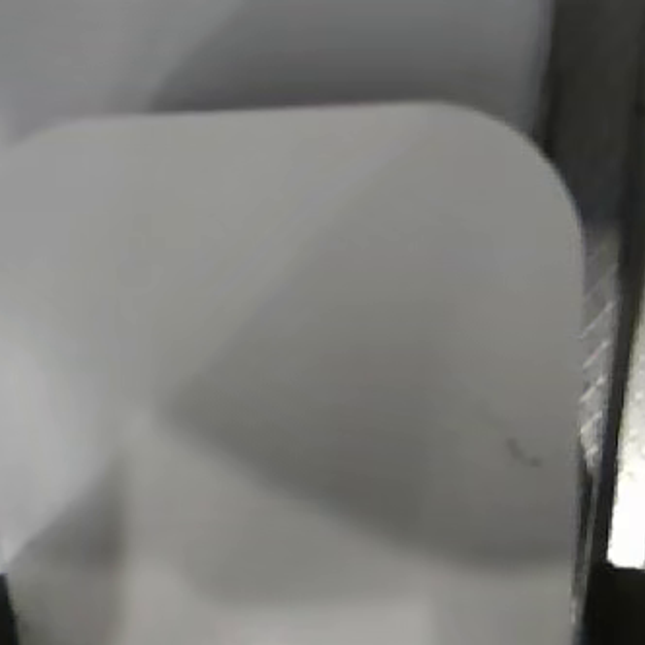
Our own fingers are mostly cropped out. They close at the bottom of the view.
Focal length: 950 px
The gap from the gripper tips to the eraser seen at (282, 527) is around 2.6 cm.
